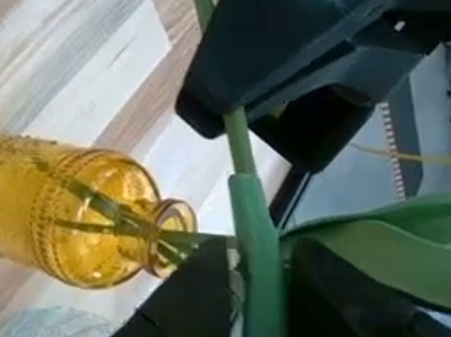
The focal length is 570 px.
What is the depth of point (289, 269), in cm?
10.1
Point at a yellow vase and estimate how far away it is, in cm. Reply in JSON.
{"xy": [23, 189], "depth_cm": 25.7}
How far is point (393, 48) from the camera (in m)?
0.155
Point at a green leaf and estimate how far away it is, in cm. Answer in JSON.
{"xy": [423, 269], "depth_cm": 14.0}
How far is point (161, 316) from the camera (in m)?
0.071
